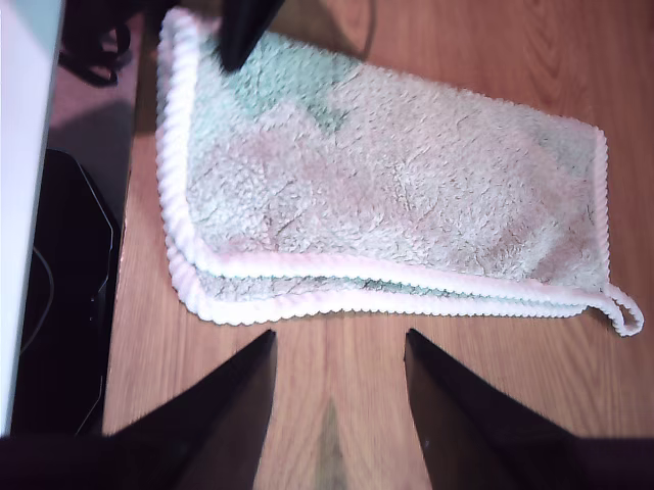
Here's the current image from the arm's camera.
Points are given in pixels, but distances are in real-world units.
* **distance from the spot at pixel (109, 412) to the spot at pixel (274, 309):** 76 millimetres
* **the spot at pixel (109, 412) distance to camera:** 177 millimetres
* **depth at the spot at pixel (618, 417):** 301 millimetres
* **the spot at pixel (483, 249) depth from viewpoint:** 265 millimetres
* **viewer distance to the spot at pixel (567, 167):** 314 millimetres
* **depth reading for the spot at pixel (238, 76):** 221 millimetres
* **measured distance the spot at pixel (483, 249) to the spot at pixel (238, 76):** 161 millimetres
